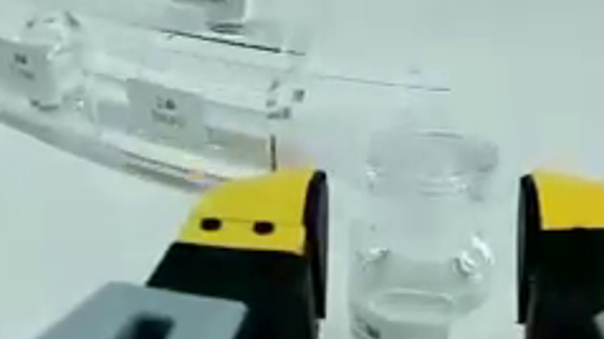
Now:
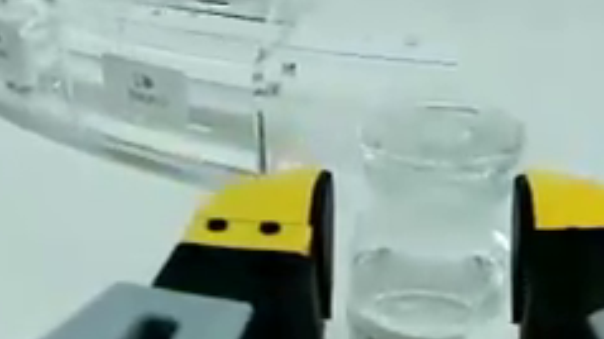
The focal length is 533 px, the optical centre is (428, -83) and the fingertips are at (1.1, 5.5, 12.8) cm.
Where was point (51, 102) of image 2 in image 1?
[75, 120]
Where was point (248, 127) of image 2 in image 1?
[261, 147]
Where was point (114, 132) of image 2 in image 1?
[133, 149]
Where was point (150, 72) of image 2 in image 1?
[172, 95]
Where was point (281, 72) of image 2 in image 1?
[292, 97]
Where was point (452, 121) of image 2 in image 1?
[442, 144]
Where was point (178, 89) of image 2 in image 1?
[197, 111]
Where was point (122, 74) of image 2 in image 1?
[146, 97]
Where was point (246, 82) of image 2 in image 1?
[260, 106]
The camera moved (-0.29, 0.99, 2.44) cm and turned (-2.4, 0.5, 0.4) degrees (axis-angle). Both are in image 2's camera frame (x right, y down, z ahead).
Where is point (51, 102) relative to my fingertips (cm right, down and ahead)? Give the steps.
Same point in image 1: (75, 120)
Lens distortion: too large to triangulate
Estimated depth ≈ 22.2 cm
Right of the camera ≈ -20.4 cm
Down from the camera ≈ 10.0 cm
From the fingertips = (right, down, depth) - fingertips = (-20.4, 10.0, 22.2) - (1.1, 5.5, 12.8) = (-21.5, 4.5, 9.4) cm
Between the fingers? no
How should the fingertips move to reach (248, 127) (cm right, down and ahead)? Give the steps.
Same point in image 1: (261, 147)
Lens distortion: too large to triangulate
Estimated depth ≈ 22.2 cm
Right of the camera ≈ -8.3 cm
Down from the camera ≈ 9.7 cm
From the fingertips = (right, down, depth) - fingertips = (-8.3, 9.7, 22.2) - (1.1, 5.5, 12.8) = (-9.4, 4.2, 9.4) cm
Between the fingers? no
